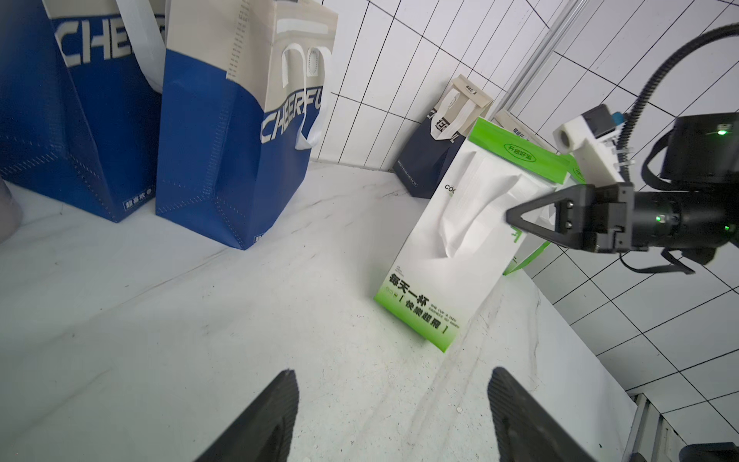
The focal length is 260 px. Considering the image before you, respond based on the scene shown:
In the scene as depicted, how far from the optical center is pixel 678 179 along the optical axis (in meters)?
0.265

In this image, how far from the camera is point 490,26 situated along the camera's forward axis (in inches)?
24.07

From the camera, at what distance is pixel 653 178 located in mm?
291

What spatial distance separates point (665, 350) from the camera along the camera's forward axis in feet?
1.822

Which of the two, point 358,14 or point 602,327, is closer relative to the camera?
point 358,14

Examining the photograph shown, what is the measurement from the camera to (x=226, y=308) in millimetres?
293

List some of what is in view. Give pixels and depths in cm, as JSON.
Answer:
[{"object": "bag", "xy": [448, 248], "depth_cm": 33.1}]

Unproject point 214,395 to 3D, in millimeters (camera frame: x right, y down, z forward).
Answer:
(-155, 141, 239)

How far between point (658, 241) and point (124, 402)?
515 millimetres

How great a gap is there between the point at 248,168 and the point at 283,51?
0.118 metres

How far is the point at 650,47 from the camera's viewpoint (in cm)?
56.0

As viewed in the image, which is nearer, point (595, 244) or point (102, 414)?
point (102, 414)

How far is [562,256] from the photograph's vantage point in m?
0.693

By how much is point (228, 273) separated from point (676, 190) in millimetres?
511

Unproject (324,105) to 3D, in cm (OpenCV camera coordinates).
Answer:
(-8.4, -17.0, 37.3)

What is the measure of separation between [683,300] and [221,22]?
871 mm

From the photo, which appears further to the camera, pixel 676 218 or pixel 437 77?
pixel 437 77

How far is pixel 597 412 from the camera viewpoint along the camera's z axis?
18.83 inches
